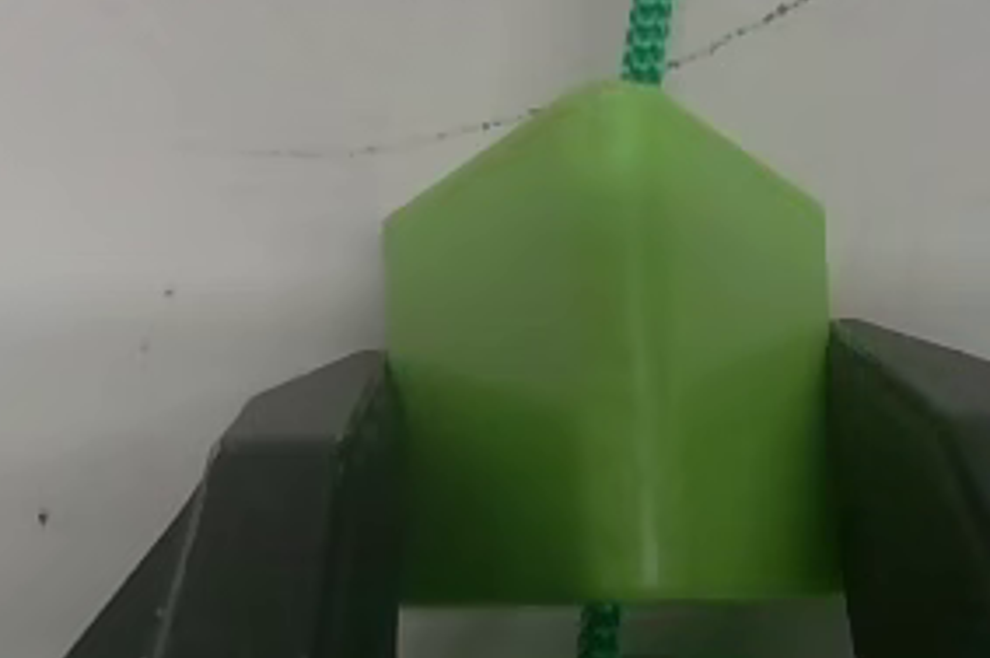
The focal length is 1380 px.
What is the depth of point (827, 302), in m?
0.095
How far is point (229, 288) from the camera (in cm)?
11.1
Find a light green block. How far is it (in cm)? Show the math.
Pixel: (610, 295)
Edge pixels: (601, 85), (614, 596)
Apparent span = √((614 − 601)² + (596 − 85)²) = 511 px
Actual span ≈ 3.2 cm
Depth = focal length × actual span / apparent span = 1380 × 3.2 / 511 = 8.6 cm
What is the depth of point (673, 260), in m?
0.085
